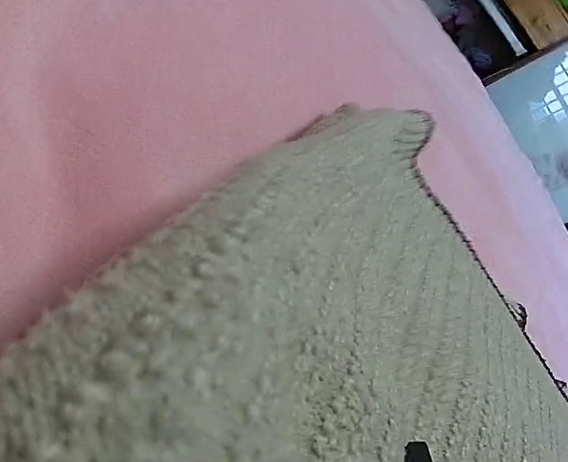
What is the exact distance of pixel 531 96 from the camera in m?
1.71

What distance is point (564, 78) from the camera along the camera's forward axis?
63.96 inches

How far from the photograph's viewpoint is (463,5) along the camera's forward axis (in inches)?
75.25

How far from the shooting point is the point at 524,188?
650 millimetres

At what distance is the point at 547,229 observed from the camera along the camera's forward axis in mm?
646

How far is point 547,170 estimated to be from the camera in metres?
1.78

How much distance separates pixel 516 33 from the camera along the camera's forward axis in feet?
5.68

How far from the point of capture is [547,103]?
1.69 metres
